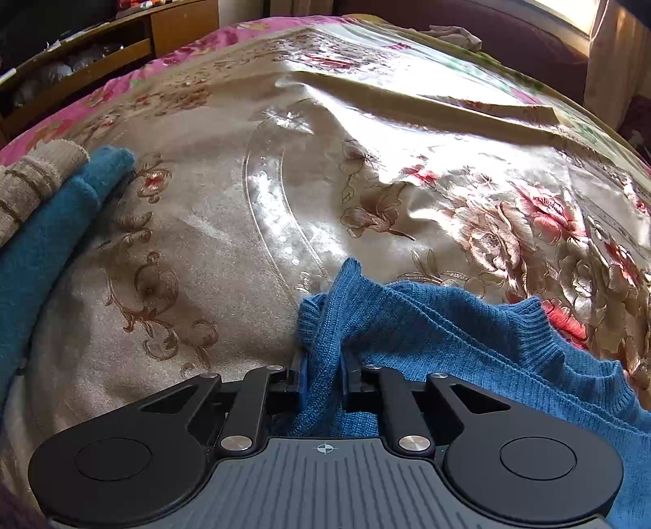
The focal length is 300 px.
Query: The bed located at [228, 228] — depth? Answer in a sentence.
Result: It's roughly 201 mm from the lens.
Query: Is the distance from the camera to point [259, 63] smaller than the distance from the camera to point [388, 316]?
Result: no
Query: If you measured from the camera, would point [486, 224] or point [317, 82] be closer? Answer in a sentence.
Result: Point [486, 224] sits closer.
Query: What's the camera depth reading for point [78, 199]? Tell me briefly.
Result: Approximately 169 mm.
Query: From where this photo was taken, how far away is point [355, 243]? Answer in a sentence.
Result: That's 213 mm.
Query: How far does point [435, 272] lie from the point of view of this shot? Answer in a sentence.
Result: That's 204 mm.
Query: Distance from point [259, 63] to the bed located at [228, 228]? Tell me briefly.
Result: Around 400 mm, point to point.
